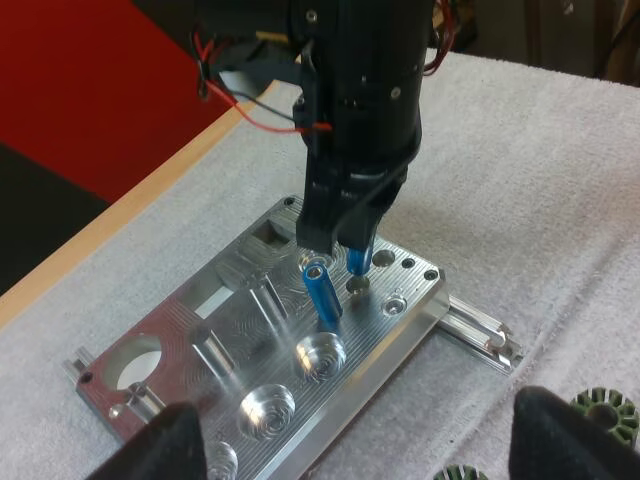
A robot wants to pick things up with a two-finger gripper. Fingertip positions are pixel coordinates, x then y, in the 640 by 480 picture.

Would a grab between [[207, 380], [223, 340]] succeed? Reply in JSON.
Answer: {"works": true}

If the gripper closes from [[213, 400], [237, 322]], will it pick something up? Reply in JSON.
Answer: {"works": true}

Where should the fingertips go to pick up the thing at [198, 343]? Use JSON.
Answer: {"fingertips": [[194, 376], [240, 343]]}

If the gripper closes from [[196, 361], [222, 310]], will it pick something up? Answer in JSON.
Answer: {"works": false, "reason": "misses"}

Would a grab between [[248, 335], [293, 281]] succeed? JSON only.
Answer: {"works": true}

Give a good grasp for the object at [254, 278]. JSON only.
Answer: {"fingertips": [[252, 329], [286, 285]]}

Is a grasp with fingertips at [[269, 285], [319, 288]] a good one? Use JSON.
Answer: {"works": false, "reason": "finger_hits_object"}

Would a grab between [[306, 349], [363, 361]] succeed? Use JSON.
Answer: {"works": false, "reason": "misses"}

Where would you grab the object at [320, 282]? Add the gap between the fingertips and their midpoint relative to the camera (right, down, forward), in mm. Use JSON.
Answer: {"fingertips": [[299, 309], [349, 287]], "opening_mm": 39, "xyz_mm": [-6, 34, 434]}

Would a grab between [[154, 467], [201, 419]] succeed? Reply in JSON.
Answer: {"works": false, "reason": "misses"}

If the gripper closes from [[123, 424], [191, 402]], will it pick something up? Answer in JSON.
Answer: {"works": true}

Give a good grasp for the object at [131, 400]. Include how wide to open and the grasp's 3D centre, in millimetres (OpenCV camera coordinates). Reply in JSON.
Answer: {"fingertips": [[133, 418], [182, 410]], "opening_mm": 35, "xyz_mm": [-116, 109, 408]}

